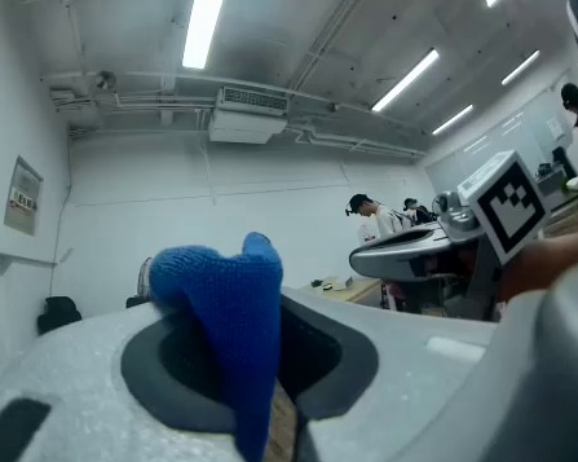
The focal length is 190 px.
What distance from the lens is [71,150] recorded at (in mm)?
1323

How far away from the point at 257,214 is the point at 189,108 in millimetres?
1649

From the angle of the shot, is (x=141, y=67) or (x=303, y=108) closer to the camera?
(x=141, y=67)

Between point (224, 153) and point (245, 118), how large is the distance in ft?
2.194

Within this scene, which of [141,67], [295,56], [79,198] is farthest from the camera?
[295,56]

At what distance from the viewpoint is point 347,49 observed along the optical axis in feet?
6.765

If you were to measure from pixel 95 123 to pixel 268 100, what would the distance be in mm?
2201

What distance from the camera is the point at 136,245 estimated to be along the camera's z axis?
5.680ft

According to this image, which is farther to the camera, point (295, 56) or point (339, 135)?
point (339, 135)

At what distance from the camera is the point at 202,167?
2.296 m

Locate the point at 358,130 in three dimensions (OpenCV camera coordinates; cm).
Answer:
(154.6, -203.6, 374.6)

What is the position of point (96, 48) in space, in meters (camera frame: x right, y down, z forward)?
(-1.572, -1.497, 0.663)

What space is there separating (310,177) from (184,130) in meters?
2.151

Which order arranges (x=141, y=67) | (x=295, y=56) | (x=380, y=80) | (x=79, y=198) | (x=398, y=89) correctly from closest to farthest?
1. (x=141, y=67)
2. (x=79, y=198)
3. (x=295, y=56)
4. (x=398, y=89)
5. (x=380, y=80)

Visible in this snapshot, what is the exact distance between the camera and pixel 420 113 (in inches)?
157.93

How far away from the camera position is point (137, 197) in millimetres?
1799

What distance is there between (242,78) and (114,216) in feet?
7.926

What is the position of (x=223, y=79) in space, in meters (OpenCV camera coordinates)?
(-0.603, -1.495, 1.485)

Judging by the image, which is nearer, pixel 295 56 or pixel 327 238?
pixel 295 56

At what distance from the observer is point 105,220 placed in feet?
5.129

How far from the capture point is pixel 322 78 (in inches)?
98.57

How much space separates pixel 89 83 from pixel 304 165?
3.199 meters

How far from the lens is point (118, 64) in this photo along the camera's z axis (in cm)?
92.4
